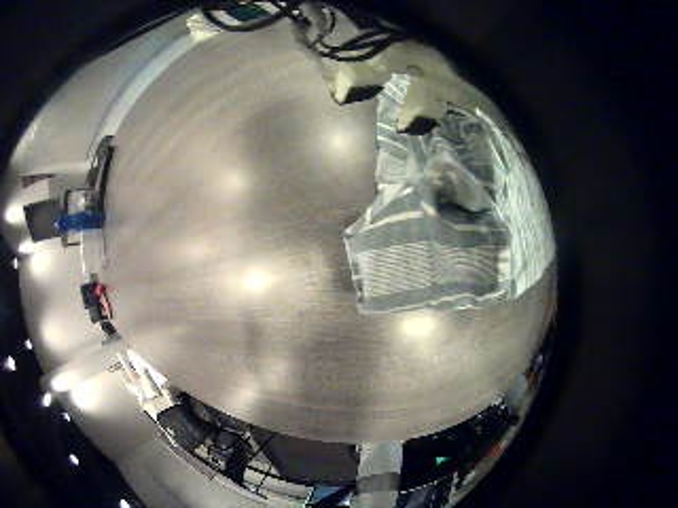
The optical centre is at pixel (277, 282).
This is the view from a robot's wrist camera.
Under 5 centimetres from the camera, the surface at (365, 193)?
no
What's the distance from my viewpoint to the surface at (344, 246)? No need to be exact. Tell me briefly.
The depth is 12 centimetres.
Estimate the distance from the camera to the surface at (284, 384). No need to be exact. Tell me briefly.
18 centimetres or so.
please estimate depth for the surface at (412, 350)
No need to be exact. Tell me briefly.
11 centimetres.
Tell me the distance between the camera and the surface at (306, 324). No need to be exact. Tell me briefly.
Around 15 centimetres.
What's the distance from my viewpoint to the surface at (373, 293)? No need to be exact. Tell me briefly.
The camera is 7 centimetres from the surface at (373, 293).
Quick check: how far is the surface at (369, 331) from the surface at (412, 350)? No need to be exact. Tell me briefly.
~5 centimetres
